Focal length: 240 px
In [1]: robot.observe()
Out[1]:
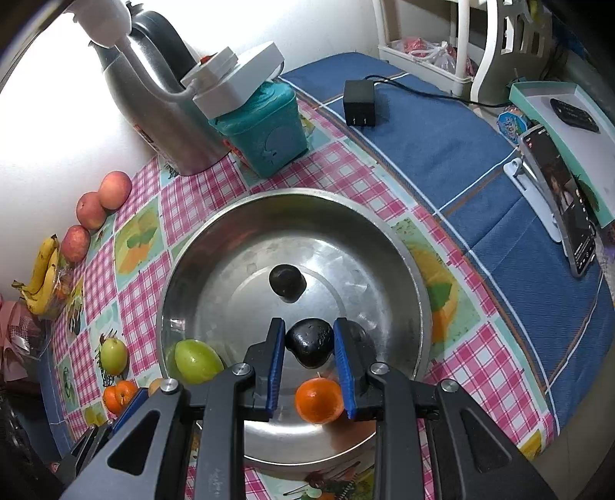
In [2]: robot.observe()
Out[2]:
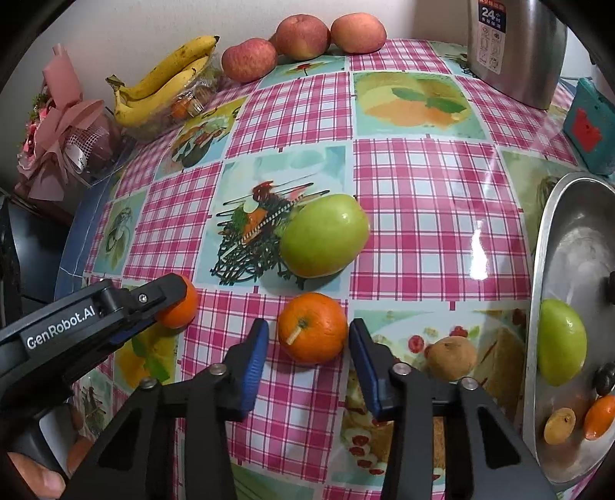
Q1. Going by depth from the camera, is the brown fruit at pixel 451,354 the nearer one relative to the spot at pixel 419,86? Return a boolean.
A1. true

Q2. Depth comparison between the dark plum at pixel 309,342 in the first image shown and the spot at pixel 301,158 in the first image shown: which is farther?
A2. the spot at pixel 301,158 in the first image shown

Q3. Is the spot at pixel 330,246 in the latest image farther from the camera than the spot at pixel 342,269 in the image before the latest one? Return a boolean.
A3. false

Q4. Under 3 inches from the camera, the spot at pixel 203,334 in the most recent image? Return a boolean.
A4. false

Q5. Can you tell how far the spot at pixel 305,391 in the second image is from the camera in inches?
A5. ~5.0 inches

